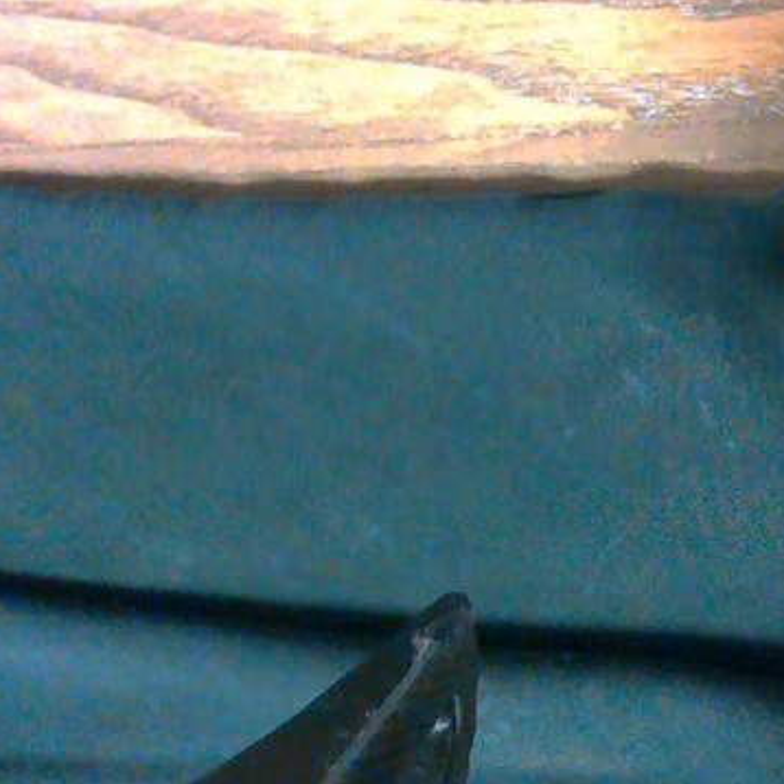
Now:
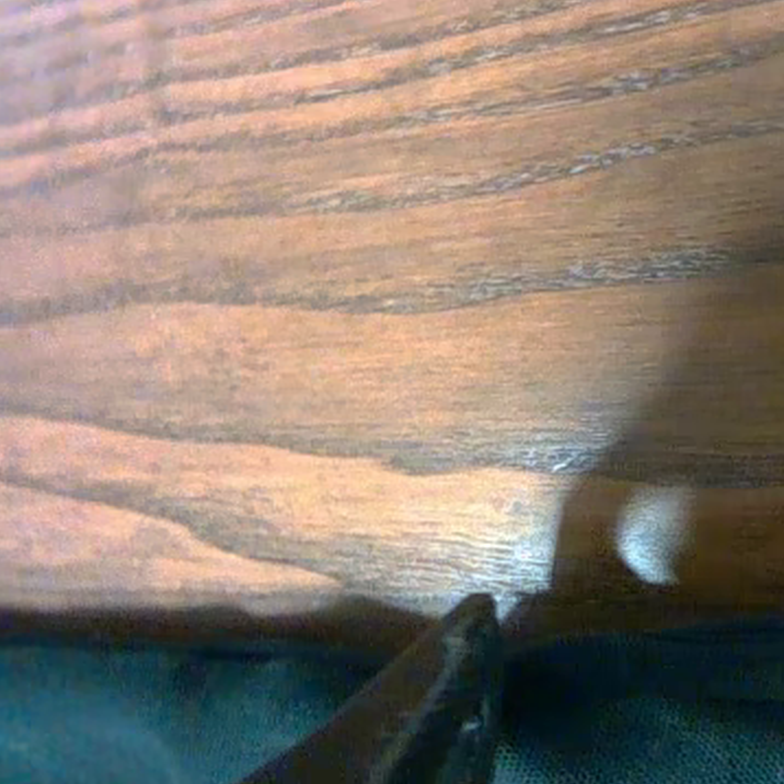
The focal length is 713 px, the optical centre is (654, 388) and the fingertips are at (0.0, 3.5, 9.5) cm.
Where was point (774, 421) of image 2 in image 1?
out of view
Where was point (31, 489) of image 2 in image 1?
[336, 56]
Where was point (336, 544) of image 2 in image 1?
[631, 83]
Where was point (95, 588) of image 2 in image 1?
[393, 140]
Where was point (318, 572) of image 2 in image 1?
[614, 109]
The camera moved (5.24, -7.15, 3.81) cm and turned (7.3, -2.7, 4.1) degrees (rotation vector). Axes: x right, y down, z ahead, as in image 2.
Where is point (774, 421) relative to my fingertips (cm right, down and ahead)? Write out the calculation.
Match in image 1: out of view, so can't triangulate
Depth ≈ 9.8 cm
Right of the camera = (x - centre x) * depth / focal length = (774 - 654) * 9.8 / 713 = 1.6 cm
Down from the camera = (y - centre y) * depth / focal length = (421 - 388) * 9.8 / 713 = 0.5 cm
Offset = (right, down, depth) - fingertips = (1.6, 0.5, 9.8) - (0.0, 3.5, 9.5) = (1.6, -3.0, 0.3) cm
Is that point where the fingertips would close? no
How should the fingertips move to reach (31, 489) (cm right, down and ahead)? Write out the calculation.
Match in image 1: (336, 56)
Lens distortion: small
Corrected for the turn = (336, 56) rotated by (-7.3, 2.7, -4.1) degrees = (371, 186)
Parallax in x = 371 - 31 = 340 px
Pixels from centre = 371 - 654 = -283 px
Depth = (focal length * move right - pixels from centre * move ahead) / parallax = (713 * 5.24 - (-283) * 3.81) / 340 = (3736.12 - (-1078.23)) / 340 = 4814.35 / 340 = 14.2 cm
Right of the camera ≈ -12.6 cm
Down from the camera ≈ 2.0 cm
Offset = (right, down, depth) - fingertips = (-12.6, 2.0, 14.2) - (0.0, 3.5, 9.5) = (-12.6, -1.5, 4.7) cm
Is that point where the fingertips would close? no
